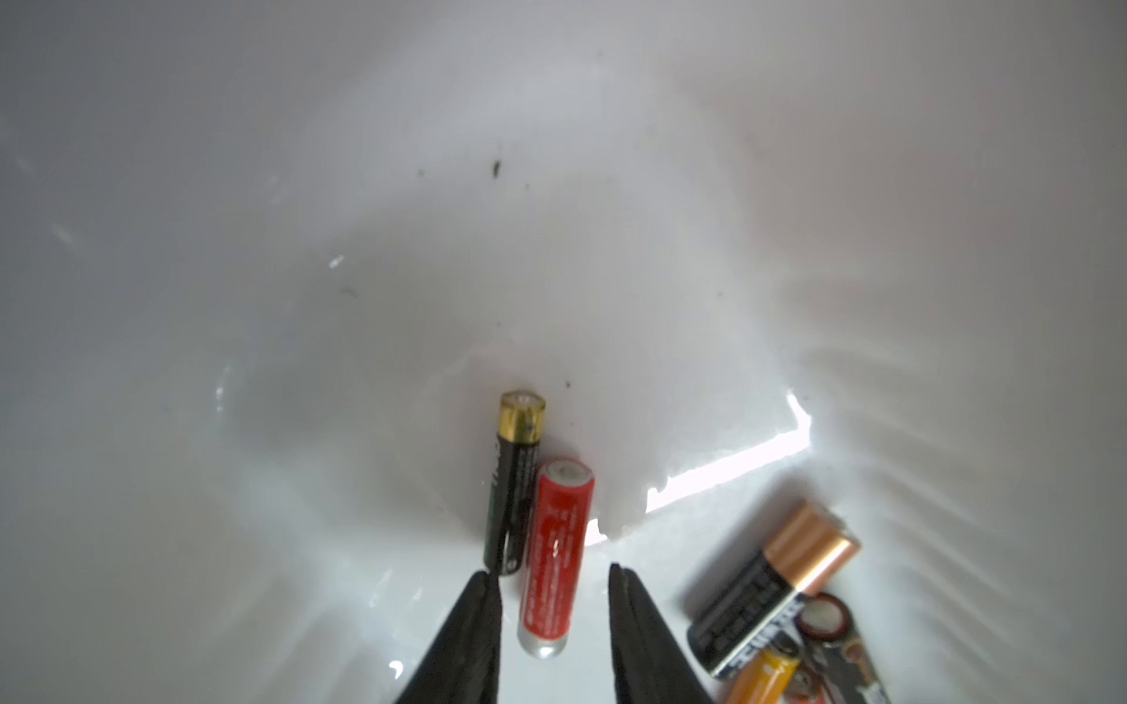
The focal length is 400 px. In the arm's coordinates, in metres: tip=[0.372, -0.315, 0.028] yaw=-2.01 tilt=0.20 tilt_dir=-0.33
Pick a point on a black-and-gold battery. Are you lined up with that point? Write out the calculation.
Black-and-gold battery: pixel (512, 481)
Going straight down, the gripper lands at: (557, 584)
Offset right in the picture ≈ -0.011 m
Offset up in the picture ≈ 0.024 m
Picture right, in the arm's axes = (cos(yaw), sin(yaw)) = (cos(-2.01), sin(-2.01)) = (-0.425, -0.905)
Picture up, in the arm's axes = (-sin(yaw), cos(yaw)) = (0.905, -0.425)
Move = offset right · picture right + offset up · picture up = -0.011 · (-0.425, -0.905) + 0.024 · (0.905, -0.425) = (0.026, 0.000) m
Goal = tip + move = (0.372, -0.315) + (0.026, 0.000) = (0.398, -0.315) m
Distance to move = √(0.026² + 0.000²) = 0.026 m
Lined up (within 0.02 m)? 0.026 ≥ 0.02, so no
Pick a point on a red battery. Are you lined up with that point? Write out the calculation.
Red battery: pixel (555, 555)
Going straight down, the gripper lands at: (557, 584)
Offset right in the picture ≈ 0.000 m
Offset up in the picture ≈ 0.008 m
Picture right, in the arm's axes = (cos(yaw), sin(yaw)) = (cos(-2.01), sin(-2.01)) = (-0.425, -0.905)
Picture up, in the arm's axes = (-sin(yaw), cos(yaw)) = (0.905, -0.425)
Move = offset right · picture right + offset up · picture up = 0.000 · (-0.425, -0.905) + 0.008 · (0.905, -0.425) = (0.007, -0.003) m
Goal = tip + move = (0.372, -0.315) + (0.007, -0.003) = (0.379, -0.318) m
Distance to move = √(0.007² + (-0.003)²) = 0.008 m
Lined up (within 0.02 m)? 0.008 < 0.02, so yes
